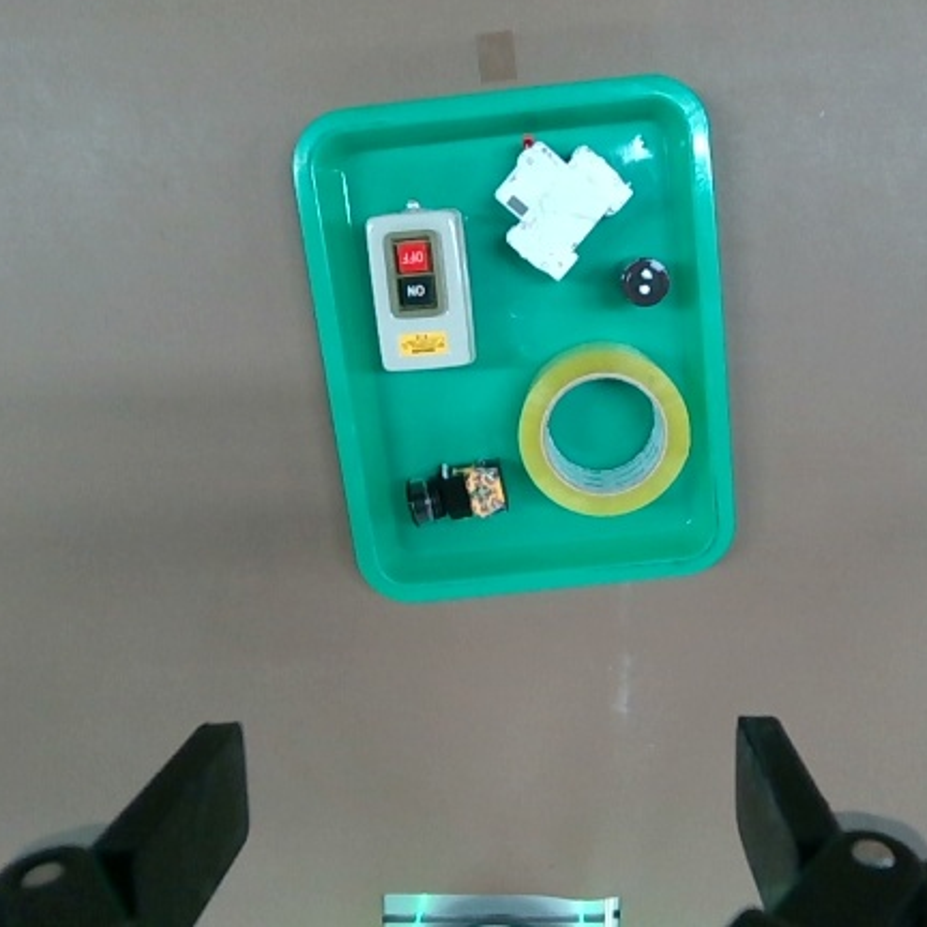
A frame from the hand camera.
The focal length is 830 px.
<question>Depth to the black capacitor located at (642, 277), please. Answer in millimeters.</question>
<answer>513 mm.</answer>
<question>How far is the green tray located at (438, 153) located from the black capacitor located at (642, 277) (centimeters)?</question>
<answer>15.8 cm.</answer>
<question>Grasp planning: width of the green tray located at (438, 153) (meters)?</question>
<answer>0.261 m.</answer>
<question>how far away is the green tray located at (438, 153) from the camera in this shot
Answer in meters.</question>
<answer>0.541 m.</answer>
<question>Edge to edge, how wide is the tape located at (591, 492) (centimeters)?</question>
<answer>10.9 cm.</answer>
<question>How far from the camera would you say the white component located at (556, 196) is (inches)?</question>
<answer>20.3 in.</answer>
